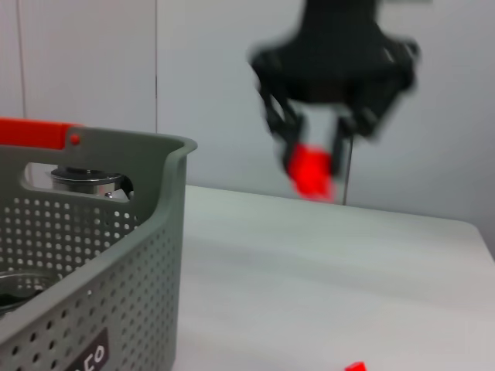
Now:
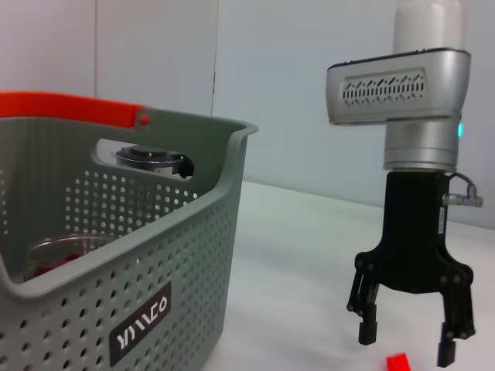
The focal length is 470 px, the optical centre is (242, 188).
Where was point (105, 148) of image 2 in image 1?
[38, 168]
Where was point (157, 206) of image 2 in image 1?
[96, 231]
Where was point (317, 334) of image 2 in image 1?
[274, 350]
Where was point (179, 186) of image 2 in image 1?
[119, 208]
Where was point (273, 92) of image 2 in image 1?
[218, 94]
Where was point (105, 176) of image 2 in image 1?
[37, 202]
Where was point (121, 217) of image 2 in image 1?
[58, 245]
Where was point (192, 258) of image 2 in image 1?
[131, 296]
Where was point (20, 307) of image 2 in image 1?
out of view
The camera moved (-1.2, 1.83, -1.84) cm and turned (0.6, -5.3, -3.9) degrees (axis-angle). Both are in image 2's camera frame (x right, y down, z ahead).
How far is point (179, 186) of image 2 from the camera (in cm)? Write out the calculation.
Same point in image 1: (119, 208)
Lens distortion: small
Corrected for the turn = (119, 208) rotated by (-0.6, 5.3, 3.9) degrees = (163, 206)
Shift in y = 206 − 186 = 20 px
Pixels from centre = 206 − 188 = 18 px
Depth = (focal length × move down − pixels from centre × move ahead) / shift = (470 × 1.83 − 18 × (-1.84)) / 20 = (860.1 − (-33.12)) / 20 = 893.22 / 20 = 44.7 cm
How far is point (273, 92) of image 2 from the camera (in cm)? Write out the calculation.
Same point in image 1: (218, 94)
Lens distortion: small
Corrected for the turn = (218, 94) rotated by (-0.6, 5.3, 3.9) degrees = (268, 99)
Shift in y = 99 − 92 = 7 px, too small to triangulate
Depth by eye ≈ 90.9 cm
